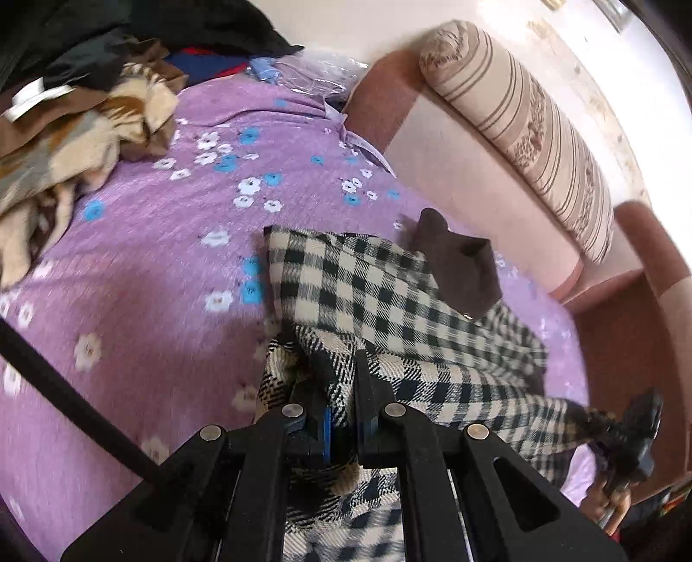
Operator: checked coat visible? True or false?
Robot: True.
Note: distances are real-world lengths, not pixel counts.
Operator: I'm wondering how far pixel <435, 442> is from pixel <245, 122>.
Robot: About 37.1 cm.
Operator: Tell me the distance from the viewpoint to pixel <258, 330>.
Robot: About 18.8 cm.
